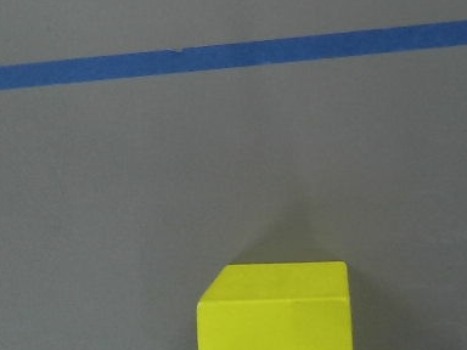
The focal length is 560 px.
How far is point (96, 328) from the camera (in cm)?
23.4
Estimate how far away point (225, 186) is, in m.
0.23
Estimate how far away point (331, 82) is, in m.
0.23
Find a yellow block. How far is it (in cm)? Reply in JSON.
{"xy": [274, 321], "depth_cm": 17.8}
